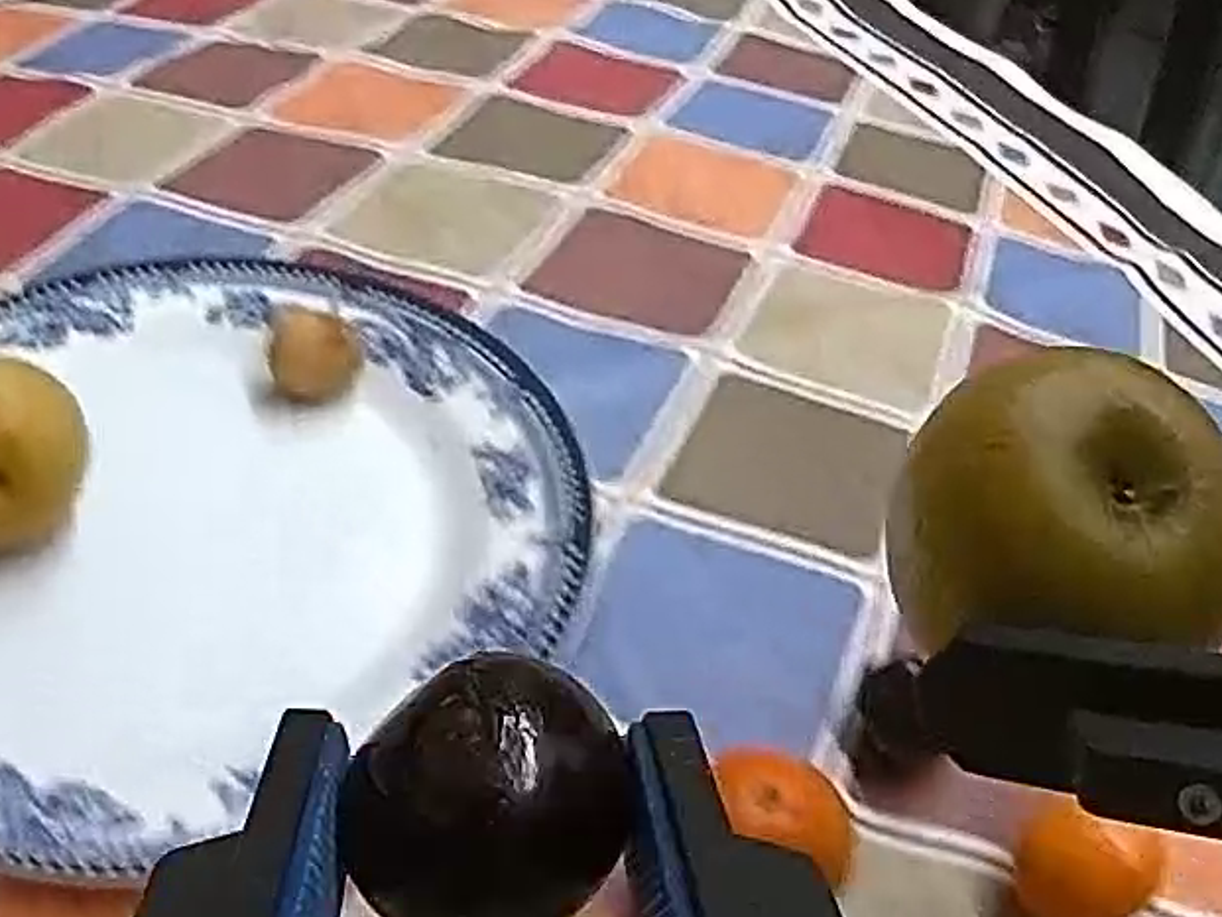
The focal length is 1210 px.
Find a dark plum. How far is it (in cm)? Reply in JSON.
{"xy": [481, 803], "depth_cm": 10.5}
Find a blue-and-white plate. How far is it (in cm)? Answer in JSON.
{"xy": [77, 705], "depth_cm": 25.9}
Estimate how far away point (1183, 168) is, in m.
1.396
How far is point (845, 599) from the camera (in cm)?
30.2
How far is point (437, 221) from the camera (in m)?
0.436
